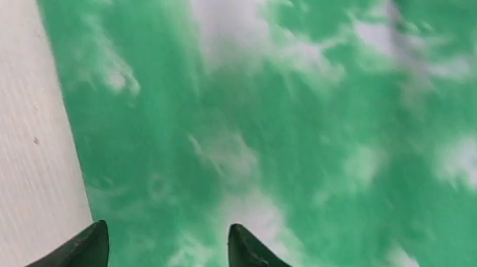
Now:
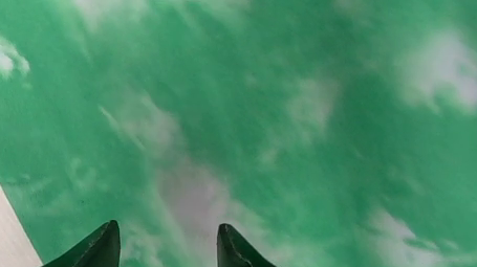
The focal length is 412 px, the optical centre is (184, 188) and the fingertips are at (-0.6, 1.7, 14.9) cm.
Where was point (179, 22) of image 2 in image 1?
[282, 85]
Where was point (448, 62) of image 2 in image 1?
[468, 156]
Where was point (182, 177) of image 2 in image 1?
[249, 202]
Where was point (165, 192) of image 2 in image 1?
[229, 212]
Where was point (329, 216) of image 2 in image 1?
[355, 248]
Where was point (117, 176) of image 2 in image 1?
[189, 194]
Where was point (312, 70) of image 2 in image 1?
[371, 141]
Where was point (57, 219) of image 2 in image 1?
[126, 222]
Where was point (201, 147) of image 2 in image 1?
[271, 181]
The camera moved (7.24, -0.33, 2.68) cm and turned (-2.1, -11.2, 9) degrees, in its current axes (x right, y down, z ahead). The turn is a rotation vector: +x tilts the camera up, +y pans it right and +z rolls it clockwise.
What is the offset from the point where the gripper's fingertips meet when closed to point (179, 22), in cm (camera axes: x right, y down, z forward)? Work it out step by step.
Same point in image 1: (282, 85)
Lens distortion: small
Corrected for the turn = (282, 85) rotated by (2.1, 11.2, -9) degrees = (353, 40)
Parallax in x = 353 - 179 = 174 px
Pixels from centre = 353 - 184 = 169 px
Depth = (focal length × move right - pixels from centre × move ahead) / parallax = (412 × 7.24 - 169 × 2.68) / 174 = (2982.88 - 452.92) / 174 = 2529.96 / 174 = 14.5 cm
Right of the camera = (x - centre x) × depth / focal length = (179 - 184) × 14.5 / 412 = -0.2 cm
Down from the camera = (y - centre y) × depth / focal length = (22 - 188) × 14.5 / 412 = -5.8 cm
From the fingertips = (right, down, depth) - fingertips = (-0.2, -5.8, 14.5) - (-0.6, 1.7, 14.9) = (0.4, -7.5, -0.4) cm
Would the fingertips close on that exact spot? no
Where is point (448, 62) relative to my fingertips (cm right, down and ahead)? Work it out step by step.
Same point in image 1: (468, 156)
Lens distortion: small
Corrected for the turn = (468, 156) rotated by (2.1, 11.2, -9) degrees = (597, 74)
Parallax in x = 597 - 448 = 149 px
Pixels from centre = 597 - 184 = 413 px
Depth = (focal length × move right - pixels from centre × move ahead) / parallax = (412 × 7.24 - 413 × 2.68) / 149 = (2982.88 - 1106.84) / 149 = 1876.04 / 149 = 12.6 cm
Right of the camera = (x - centre x) × depth / focal length = (448 - 184) × 12.6 / 412 = 8.1 cm
Down from the camera = (y - centre y) × depth / focal length = (62 - 188) × 12.6 / 412 = -3.9 cm
From the fingertips = (right, down, depth) - fingertips = (8.1, -3.9, 12.6) - (-0.6, 1.7, 14.9) = (8.7, -5.6, -2.3) cm
Would the fingertips close on that exact spot? no
